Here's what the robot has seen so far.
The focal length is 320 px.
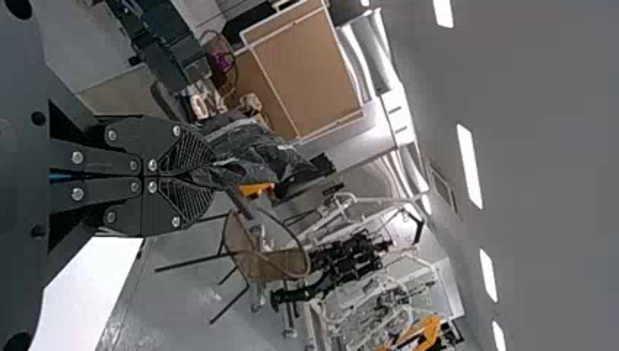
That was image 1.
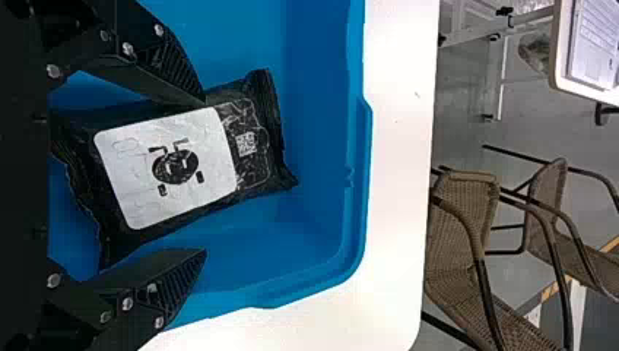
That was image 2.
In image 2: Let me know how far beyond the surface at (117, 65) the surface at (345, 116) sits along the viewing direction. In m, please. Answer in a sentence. The surface at (345, 116) is farther by 0.09 m.
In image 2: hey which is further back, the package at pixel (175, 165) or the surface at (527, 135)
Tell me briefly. Farther: the surface at (527, 135)
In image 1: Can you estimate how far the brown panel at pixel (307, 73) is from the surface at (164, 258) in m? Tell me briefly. About 2.60 m, straight-line.
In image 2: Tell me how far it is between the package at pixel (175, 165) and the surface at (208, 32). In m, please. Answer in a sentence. The distance is about 0.10 m.
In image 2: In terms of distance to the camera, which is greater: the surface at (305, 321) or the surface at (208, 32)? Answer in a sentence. The surface at (305, 321) is farther.
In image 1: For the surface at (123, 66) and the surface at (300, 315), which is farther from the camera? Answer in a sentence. The surface at (300, 315) is farther.
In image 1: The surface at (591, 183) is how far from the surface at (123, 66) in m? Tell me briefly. Roughly 3.68 m in a straight line.
